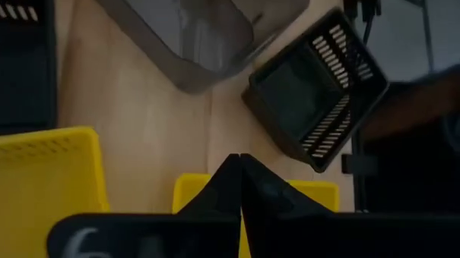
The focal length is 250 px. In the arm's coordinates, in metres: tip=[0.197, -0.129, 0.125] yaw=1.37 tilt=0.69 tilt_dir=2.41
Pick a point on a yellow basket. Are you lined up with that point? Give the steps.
Yellow basket: pixel (39, 184)
Going straight down, the gripper lands at: (173, 174)
Gap right in the image: about -0.110 m
Gap up in the image: about -0.009 m
Image right, in the arm's axes = (cos(yaw), sin(yaw)) = (cos(1.37), sin(1.37)) = (0.199, 0.980)
Image up, in the arm's axes = (-sin(yaw), cos(yaw)) = (-0.980, 0.199)
Move = gap right * image right + gap up * image up = -0.110 * (0.199, 0.980) + (-0.009) * (-0.980, 0.199) = (-0.013, -0.110) m
New position = tip + move = (0.197, -0.129) + (-0.013, -0.110) = (0.184, -0.239) m
Length of the move = sqrt((-0.013)^2 + (-0.110)^2) = 0.111 m
Lined up (within 0.02 m)? 0.111 >= 0.02, so no
